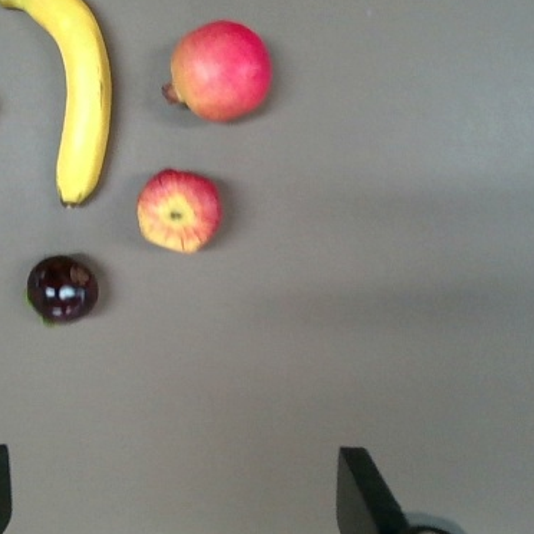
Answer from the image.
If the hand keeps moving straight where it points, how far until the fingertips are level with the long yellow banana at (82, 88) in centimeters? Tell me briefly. 30.3 centimetres ahead.
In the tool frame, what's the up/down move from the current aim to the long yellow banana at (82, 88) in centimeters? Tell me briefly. Looks like 18.1 centimetres up.
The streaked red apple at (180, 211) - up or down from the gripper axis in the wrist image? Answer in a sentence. Shift up.
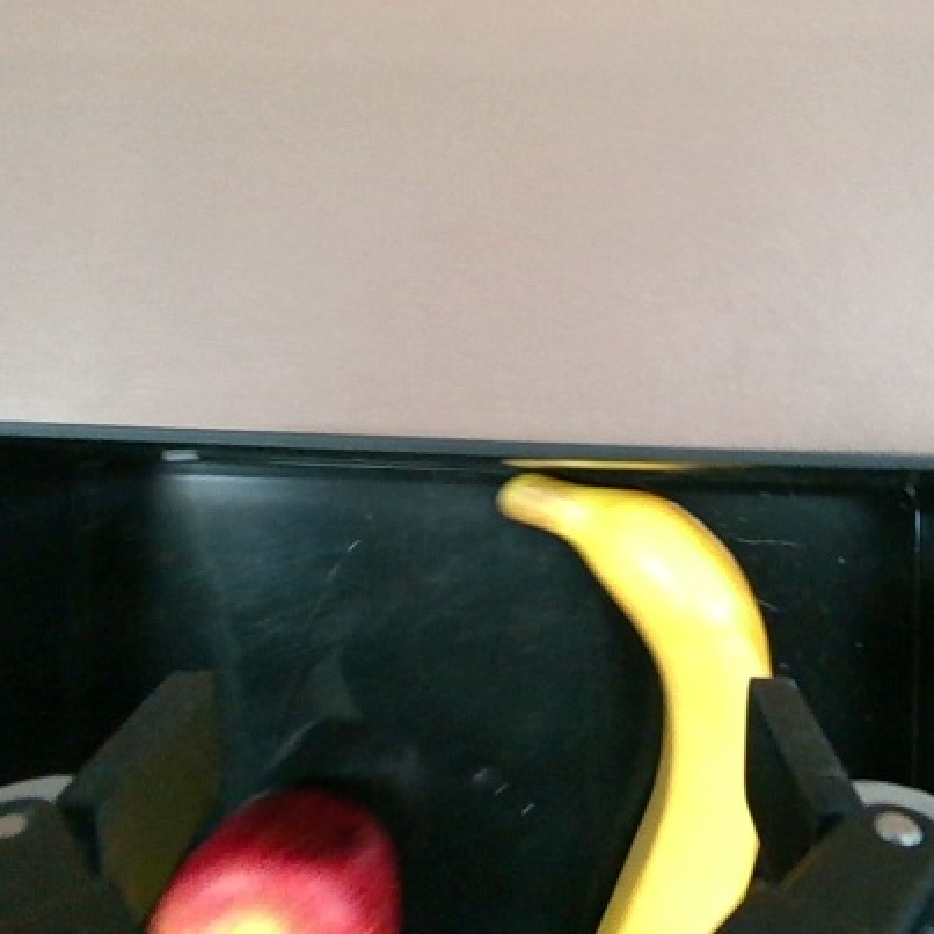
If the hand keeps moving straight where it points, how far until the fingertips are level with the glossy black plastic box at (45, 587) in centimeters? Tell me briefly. 13.4 centimetres ahead.
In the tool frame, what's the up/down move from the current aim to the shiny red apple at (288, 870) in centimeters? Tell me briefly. Looks like 8.4 centimetres down.
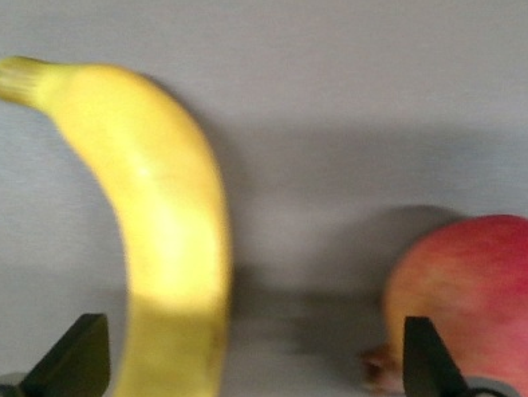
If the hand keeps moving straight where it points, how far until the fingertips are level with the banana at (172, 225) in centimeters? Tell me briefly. 0.9 centimetres ahead.
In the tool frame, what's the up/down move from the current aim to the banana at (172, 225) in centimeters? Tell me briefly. Looks like 3.7 centimetres up.
